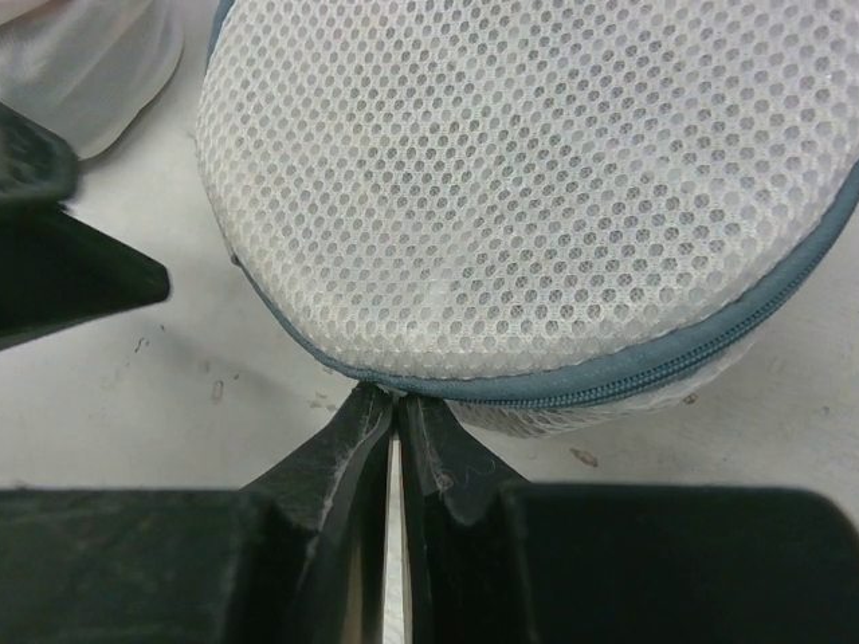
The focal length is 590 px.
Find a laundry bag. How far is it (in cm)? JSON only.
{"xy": [534, 187], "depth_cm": 12.7}
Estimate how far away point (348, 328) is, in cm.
12.8
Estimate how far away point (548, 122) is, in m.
0.129
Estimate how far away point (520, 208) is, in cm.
12.7
